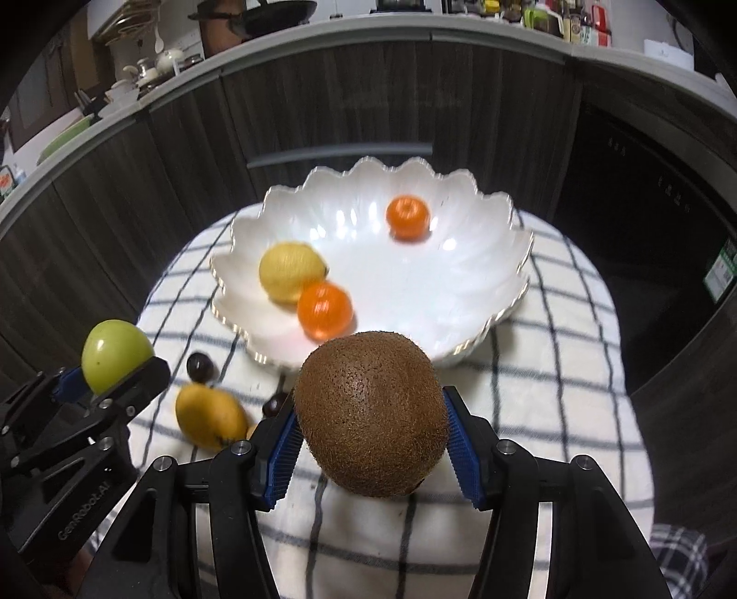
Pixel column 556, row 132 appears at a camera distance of 21 inches.
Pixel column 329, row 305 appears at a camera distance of 9 inches.
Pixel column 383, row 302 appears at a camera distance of 10 inches.
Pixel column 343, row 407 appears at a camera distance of 3 inches.
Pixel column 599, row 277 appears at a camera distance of 10 inches.
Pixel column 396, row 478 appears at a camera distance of 3 inches.
